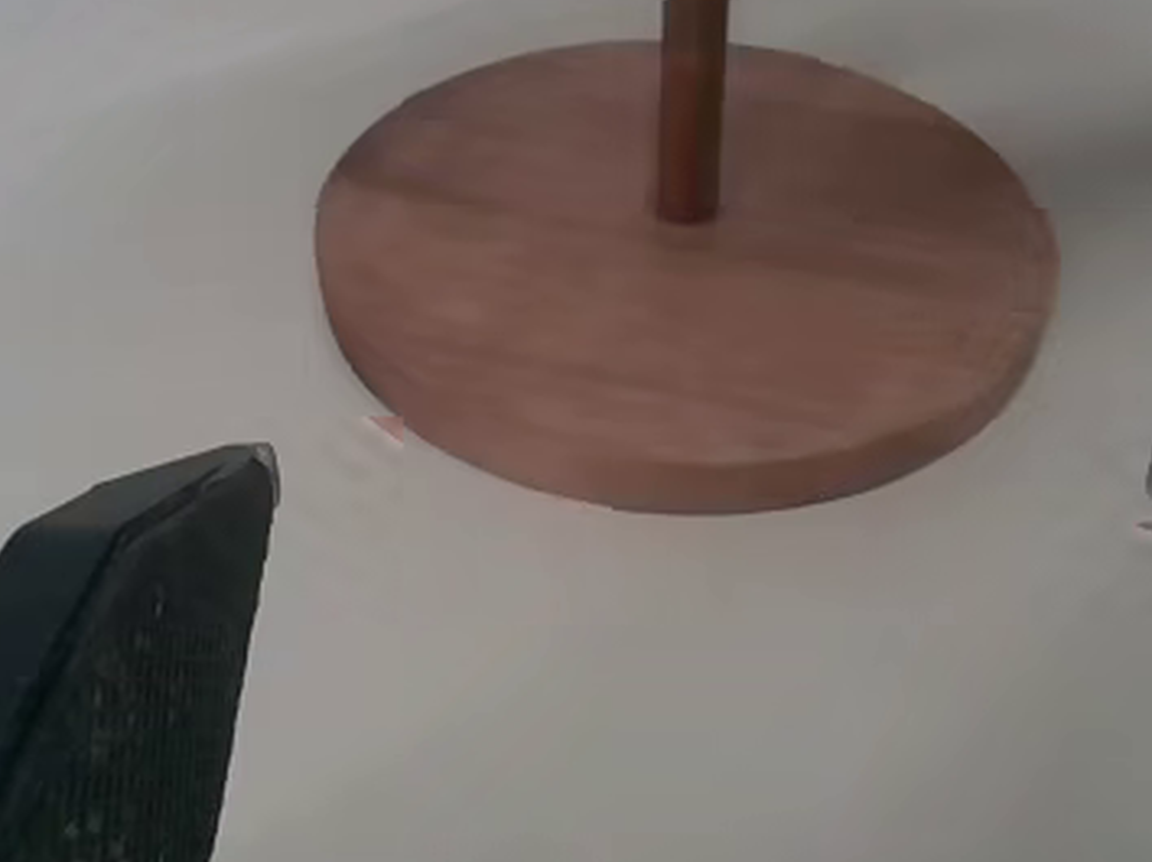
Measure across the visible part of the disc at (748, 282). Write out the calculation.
Actual size ≈ 12.7 cm
Edge pixels: (322, 257), (1052, 301)
Size in pixels = √((1052 − 322)² + (301 − 257)²) = 731 px
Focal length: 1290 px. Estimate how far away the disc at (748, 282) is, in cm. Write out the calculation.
Depth = focal length × actual size / size in pixels = 1290 × 12.7 / 731 = 22.4 cm
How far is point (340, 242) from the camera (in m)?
0.229
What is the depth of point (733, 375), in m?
0.204
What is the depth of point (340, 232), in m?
0.231
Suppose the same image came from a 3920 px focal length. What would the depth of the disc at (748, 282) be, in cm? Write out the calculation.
Depth = focal length × actual size / size in pixels = 3920 × 12.7 / 731 = 68.1 cm
